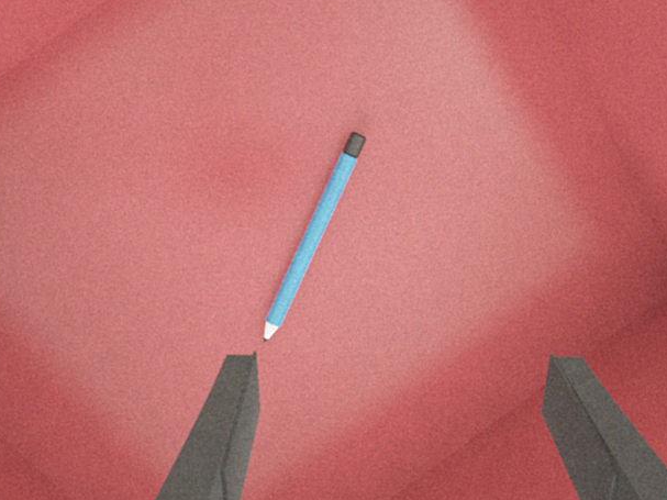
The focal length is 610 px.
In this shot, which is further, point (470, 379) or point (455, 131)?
point (470, 379)

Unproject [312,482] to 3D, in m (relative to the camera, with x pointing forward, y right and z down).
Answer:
(0.318, -0.011, 0.120)

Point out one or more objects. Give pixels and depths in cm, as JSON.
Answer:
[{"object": "bin", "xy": [415, 264], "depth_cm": 29.7}, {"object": "pen", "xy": [314, 232], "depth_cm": 27.5}]

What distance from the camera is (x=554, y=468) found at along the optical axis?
28.3 centimetres

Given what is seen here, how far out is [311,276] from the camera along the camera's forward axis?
0.947 ft

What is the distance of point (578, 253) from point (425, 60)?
0.415 feet

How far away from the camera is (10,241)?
260mm

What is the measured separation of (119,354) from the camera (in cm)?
28.1

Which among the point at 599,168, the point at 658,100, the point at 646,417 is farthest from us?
the point at 599,168

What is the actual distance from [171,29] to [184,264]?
100 mm

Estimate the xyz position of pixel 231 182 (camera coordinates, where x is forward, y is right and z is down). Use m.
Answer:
(0.270, -0.045, -0.030)

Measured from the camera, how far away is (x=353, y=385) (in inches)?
12.12

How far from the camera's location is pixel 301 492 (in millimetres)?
318

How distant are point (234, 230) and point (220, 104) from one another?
55 millimetres

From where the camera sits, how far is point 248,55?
0.26m

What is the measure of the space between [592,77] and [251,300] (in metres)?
0.19

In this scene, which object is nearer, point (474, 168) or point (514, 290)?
point (474, 168)

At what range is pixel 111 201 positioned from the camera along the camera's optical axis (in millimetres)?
263
